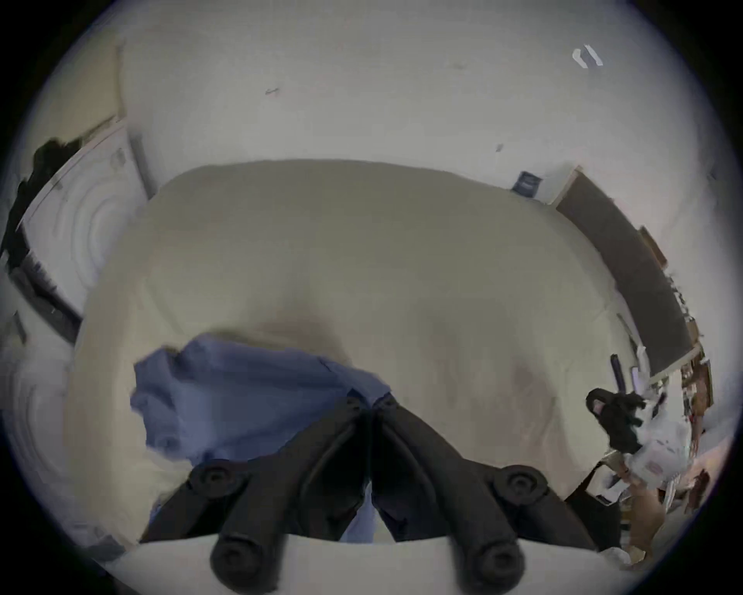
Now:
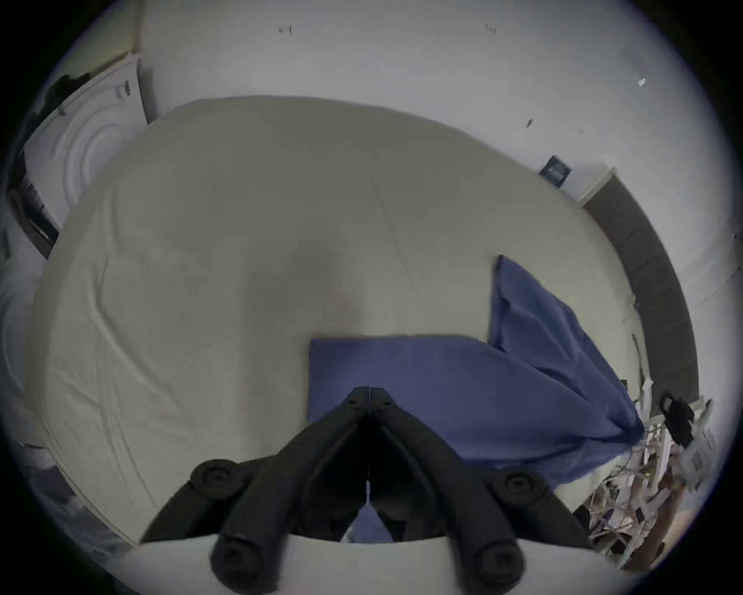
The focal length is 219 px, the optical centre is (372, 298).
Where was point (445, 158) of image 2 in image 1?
[434, 214]
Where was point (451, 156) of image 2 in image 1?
[437, 209]
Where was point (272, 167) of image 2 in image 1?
[310, 256]
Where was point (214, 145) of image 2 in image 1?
[244, 233]
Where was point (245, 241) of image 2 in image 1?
[318, 326]
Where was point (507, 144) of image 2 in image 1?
[478, 174]
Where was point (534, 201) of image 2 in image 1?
[509, 228]
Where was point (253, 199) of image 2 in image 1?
[309, 289]
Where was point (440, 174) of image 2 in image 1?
[434, 234]
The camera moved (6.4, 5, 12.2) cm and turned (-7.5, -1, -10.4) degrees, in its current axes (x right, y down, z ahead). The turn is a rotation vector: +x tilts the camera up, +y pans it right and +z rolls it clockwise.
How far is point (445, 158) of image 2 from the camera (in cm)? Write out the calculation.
Match in image 1: (434, 214)
Lens distortion: too large to triangulate
Depth ≈ 43.2 cm
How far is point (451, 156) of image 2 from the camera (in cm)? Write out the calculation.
Match in image 1: (437, 209)
Lens distortion: too large to triangulate
Depth ≈ 45.2 cm
